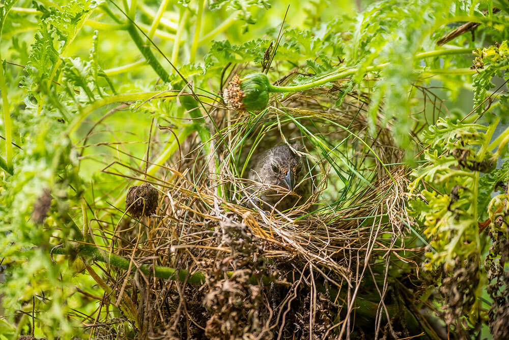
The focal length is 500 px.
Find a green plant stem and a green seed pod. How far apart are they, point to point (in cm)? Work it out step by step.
Green plant stem: pixel (357, 70), depth ≈ 21.4 cm
Green seed pod: pixel (248, 92), depth ≈ 23.1 cm
Offset in the image plane ≈ 4.8 cm
Depth offset = 23.1 - 21.4 = 1.7 cm
Total distance = √(offset in the image plane² + depth offset²) = √(4.8² + 1.7²) = 5.1 cm
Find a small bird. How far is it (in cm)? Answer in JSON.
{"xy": [282, 177], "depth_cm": 31.6}
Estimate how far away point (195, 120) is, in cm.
26.6
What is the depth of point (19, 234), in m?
0.173
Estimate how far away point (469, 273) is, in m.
0.182
